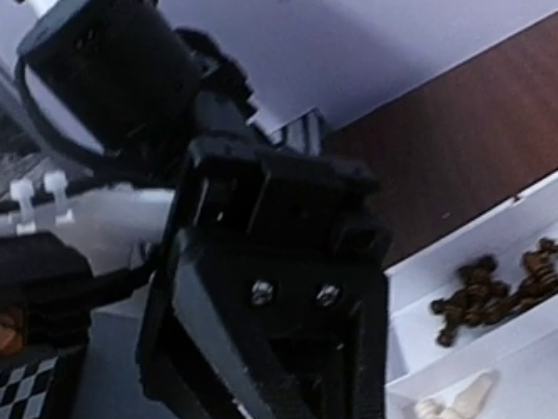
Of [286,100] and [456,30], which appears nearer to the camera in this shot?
[456,30]

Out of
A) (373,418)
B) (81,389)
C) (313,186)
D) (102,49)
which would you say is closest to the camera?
(373,418)

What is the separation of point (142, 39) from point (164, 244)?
81 millimetres

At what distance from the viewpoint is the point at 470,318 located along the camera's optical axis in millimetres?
348

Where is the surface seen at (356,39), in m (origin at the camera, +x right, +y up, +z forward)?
(0.088, 0.193, 0.621)

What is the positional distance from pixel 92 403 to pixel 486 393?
0.391 metres

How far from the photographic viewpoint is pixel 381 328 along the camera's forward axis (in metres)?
0.167

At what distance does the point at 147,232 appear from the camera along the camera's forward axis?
7.11 inches

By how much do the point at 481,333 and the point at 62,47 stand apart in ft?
0.958

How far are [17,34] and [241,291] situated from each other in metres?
0.591

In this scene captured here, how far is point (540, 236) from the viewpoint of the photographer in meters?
0.363

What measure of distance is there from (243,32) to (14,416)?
498mm

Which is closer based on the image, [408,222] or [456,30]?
[408,222]

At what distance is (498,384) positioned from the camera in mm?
313

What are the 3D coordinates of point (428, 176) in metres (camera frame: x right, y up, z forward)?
(0.131, 0.029, 0.487)

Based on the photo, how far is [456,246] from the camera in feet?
1.218

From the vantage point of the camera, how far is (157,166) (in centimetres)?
22.9

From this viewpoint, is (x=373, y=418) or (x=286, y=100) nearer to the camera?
(x=373, y=418)

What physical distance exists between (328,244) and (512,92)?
39.3cm

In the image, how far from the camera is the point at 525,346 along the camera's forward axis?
31.9 centimetres

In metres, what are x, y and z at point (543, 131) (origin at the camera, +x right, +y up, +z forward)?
(0.222, 0.064, 0.437)

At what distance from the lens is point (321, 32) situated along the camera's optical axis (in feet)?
2.023

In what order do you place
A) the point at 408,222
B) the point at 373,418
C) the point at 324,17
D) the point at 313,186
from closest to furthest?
the point at 373,418 < the point at 313,186 < the point at 408,222 < the point at 324,17
